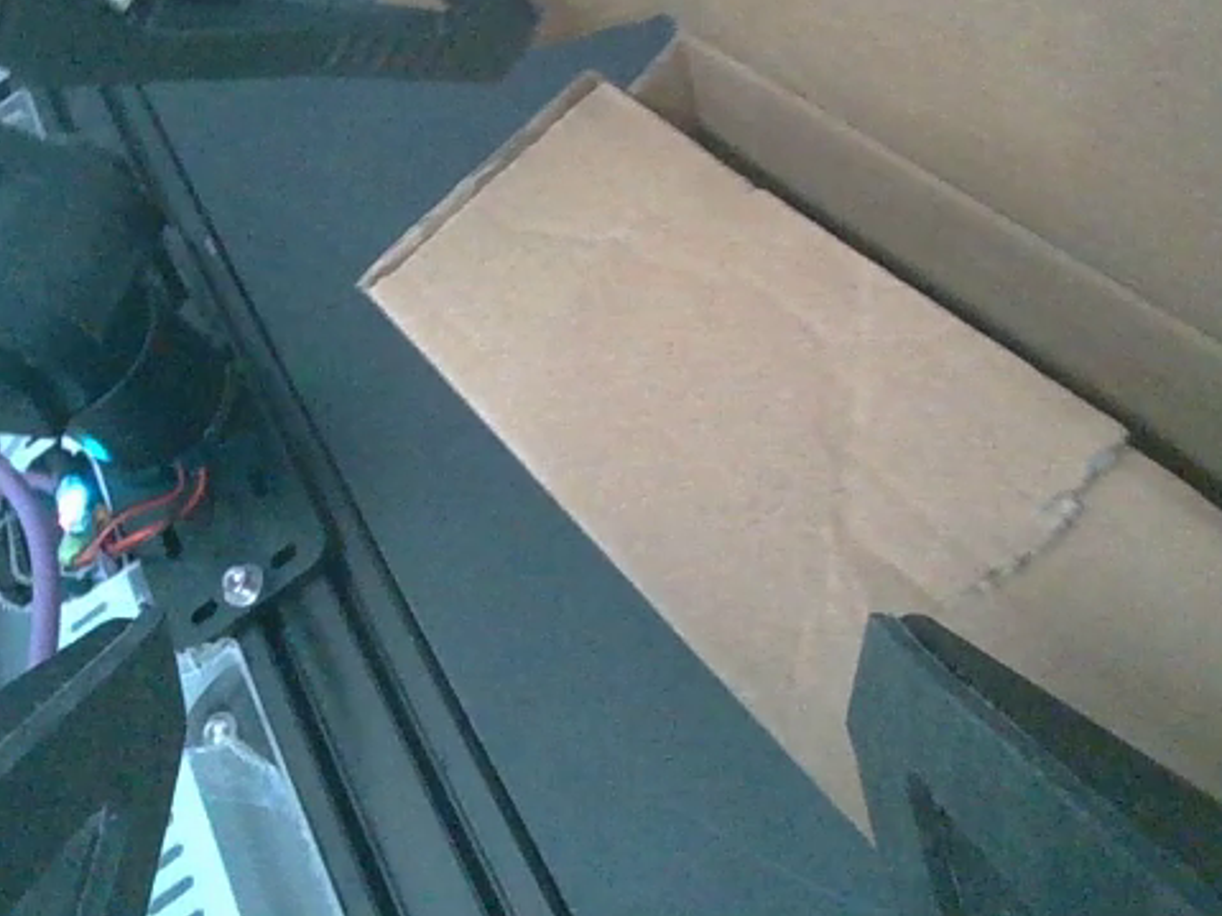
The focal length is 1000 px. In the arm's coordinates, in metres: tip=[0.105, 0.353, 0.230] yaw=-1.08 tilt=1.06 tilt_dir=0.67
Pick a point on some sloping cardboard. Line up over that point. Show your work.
Sloping cardboard: at (781, 437)
Spot straight below the gripper: (765, 863)
Offset right in the image ≈ 0.027 m
Offset up in the image ≈ 0.040 m
Image right, in the arm's axes = (cos(yaw), sin(yaw)) = (cos(-1.08), sin(-1.08)) = (0.471, -0.882)
Image up, in the arm's axes = (-sin(yaw), cos(yaw)) = (0.882, 0.471)
Move = offset right × image right + offset up × image up = 0.027 × (0.471, -0.882) + 0.040 × (0.882, 0.471) = (0.048, -0.005) m
Goal = tip + move = (0.105, 0.353) + (0.048, -0.005) = (0.153, 0.348) m
Distance to move = √(0.048² + (-0.005)²) = 0.048 m
Lined up before moving (within 0.02 m)? 0.048 ≥ 0.02, so no
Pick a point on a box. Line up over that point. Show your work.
Box: at (991, 105)
Spot straight below the gripper: (765, 863)
Offset right in the image ≈ 0.060 m
Offset up in the image ≈ 0.070 m
Image right, in the arm's axes = (cos(yaw), sin(yaw)) = (cos(-1.08), sin(-1.08)) = (0.471, -0.882)
Image up, in the arm's axes = (-sin(yaw), cos(yaw)) = (0.882, 0.471)
Move = offset right × image right + offset up × image up = 0.060 × (0.471, -0.882) + 0.070 × (0.882, 0.471) = (0.090, -0.020) m
Goal = tip + move = (0.105, 0.353) + (0.090, -0.020) = (0.195, 0.333) m
Distance to move = √(0.090² + (-0.020)²) = 0.092 m
Lined up before moving (within 0.02 m)? 0.092 ≥ 0.02, so no
